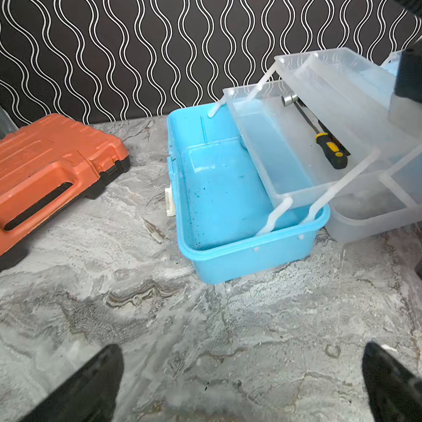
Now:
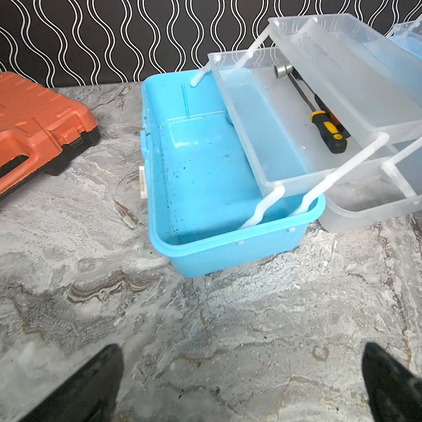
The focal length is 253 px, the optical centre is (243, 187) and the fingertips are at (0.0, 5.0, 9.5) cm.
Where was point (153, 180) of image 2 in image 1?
[179, 198]
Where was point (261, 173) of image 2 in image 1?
[271, 187]
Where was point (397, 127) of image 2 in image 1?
[389, 143]
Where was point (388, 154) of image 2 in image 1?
[385, 167]
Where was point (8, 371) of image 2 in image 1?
[58, 365]
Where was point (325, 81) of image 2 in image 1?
[326, 107]
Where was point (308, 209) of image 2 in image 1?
[315, 218]
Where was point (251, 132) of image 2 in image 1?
[262, 153]
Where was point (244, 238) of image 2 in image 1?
[258, 244]
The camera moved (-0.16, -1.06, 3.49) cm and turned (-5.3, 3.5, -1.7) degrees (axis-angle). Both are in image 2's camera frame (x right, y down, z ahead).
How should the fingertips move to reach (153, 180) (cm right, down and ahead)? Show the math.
Same point in image 1: (179, 198)
Lens distortion: small
Without the rotation = (179, 198) rotated by (5.3, -3.5, 1.7) degrees = (162, 172)
Disparity in x = 162 - 153 = 9 px, too small to triangulate
Depth by eye ≈ 23.6 cm
Right of the camera = (x - centre x) × depth / focal length = (153 - 243) × 23.6 / 253 = -8.4 cm
Down from the camera = (y - centre y) × depth / focal length = (180 - 187) × 23.6 / 253 = -0.7 cm
Offset = (right, down, depth) - fingertips = (-8.4, -0.7, 23.6) - (0.0, 5.0, 9.5) = (-8.4, -5.7, 14.1) cm
Between the fingers? no
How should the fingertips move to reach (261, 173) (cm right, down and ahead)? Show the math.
Same point in image 1: (271, 187)
Lens distortion: small
Without the rotation = (271, 187) rotated by (5.3, -3.5, 1.7) degrees = (256, 164)
Disparity in y = 164 - 173 = -9 px, too small to triangulate
Depth by eye ≈ 21.0 cm
Right of the camera = (x - centre x) × depth / focal length = (261 - 243) × 21.0 / 253 = 1.5 cm
Down from the camera = (y - centre y) × depth / focal length = (173 - 187) × 21.0 / 253 = -1.2 cm
Offset = (right, down, depth) - fingertips = (1.5, -1.2, 21.0) - (0.0, 5.0, 9.5) = (1.5, -6.2, 11.5) cm
Between the fingers? no
